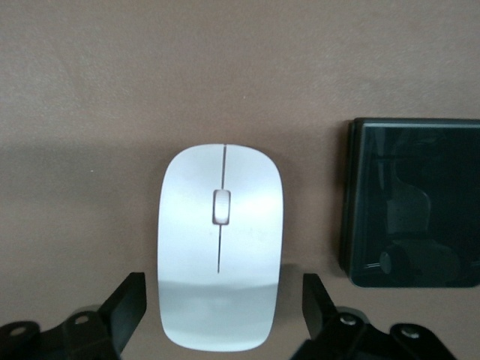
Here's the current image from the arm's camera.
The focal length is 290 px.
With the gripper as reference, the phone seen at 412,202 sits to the right.
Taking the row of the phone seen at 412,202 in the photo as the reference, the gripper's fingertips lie below it.
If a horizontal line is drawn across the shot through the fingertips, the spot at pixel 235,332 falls below it.
